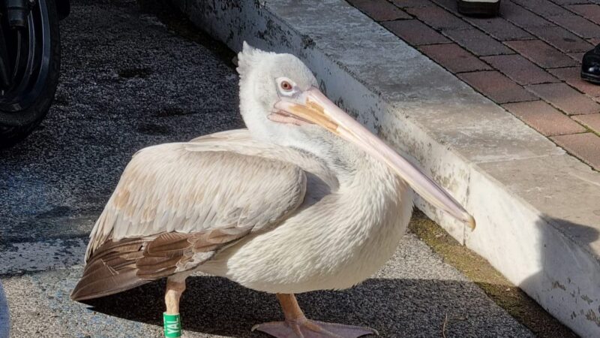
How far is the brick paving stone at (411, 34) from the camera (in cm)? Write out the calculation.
Opposite edges: (382, 23), (449, 41)
Physical span ≈ 27.2 cm
Span in pixels = sqrt((449 - 382)^2 + (41 - 23)^2) = 69 px
Focal length ≈ 1000 px
Distance from the camera = focal length * physical span / span in pixels = 1000 * 27.2 / 69 = 394.2 cm
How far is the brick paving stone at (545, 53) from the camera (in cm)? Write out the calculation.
Opposite edges: (505, 43), (576, 64)
Physical span ≈ 27.9 cm
Span in pixels = sqrt((576 - 505)^2 + (64 - 43)^2) = 74 px
Distance from the camera = focal length * physical span / span in pixels = 1000 * 27.9 / 74 = 377.0 cm
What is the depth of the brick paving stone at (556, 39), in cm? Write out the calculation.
Opposite edges: (528, 29), (592, 46)
Physical span ≈ 25.7 cm
Span in pixels = sqrt((592 - 528)^2 + (46 - 29)^2) = 66 px
Distance from the camera = focal length * physical span / span in pixels = 1000 * 25.7 / 66 = 389.4 cm
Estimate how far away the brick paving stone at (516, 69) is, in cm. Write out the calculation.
Opposite edges: (483, 57), (558, 81)
Physical span ≈ 28.3 cm
Span in pixels = sqrt((558 - 483)^2 + (81 - 57)^2) = 79 px
Distance from the camera = focal length * physical span / span in pixels = 1000 * 28.3 / 79 = 358.2 cm
